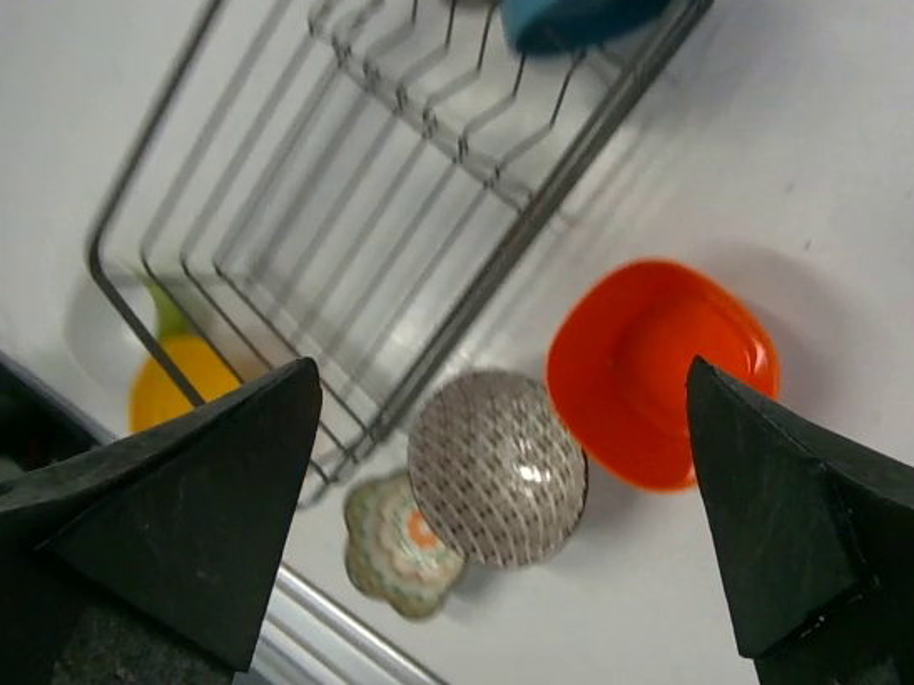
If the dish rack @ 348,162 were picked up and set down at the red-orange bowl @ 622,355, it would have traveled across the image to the right.
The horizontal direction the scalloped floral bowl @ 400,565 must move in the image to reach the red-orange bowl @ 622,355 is right.
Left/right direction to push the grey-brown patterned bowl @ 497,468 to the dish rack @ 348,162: left.
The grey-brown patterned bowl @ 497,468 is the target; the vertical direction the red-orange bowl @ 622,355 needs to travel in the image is down.
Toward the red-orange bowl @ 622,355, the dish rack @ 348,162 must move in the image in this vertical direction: down.
